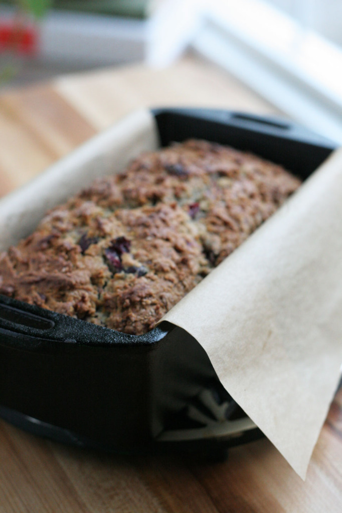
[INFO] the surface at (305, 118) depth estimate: 63.7 cm
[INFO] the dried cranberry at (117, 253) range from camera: 40.5 cm
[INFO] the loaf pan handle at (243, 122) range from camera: 49.5 cm
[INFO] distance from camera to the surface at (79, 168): 46.1 cm
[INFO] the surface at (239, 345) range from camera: 36.6 cm
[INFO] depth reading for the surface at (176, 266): 40.0 cm
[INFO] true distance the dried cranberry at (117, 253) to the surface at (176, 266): 3.0 cm
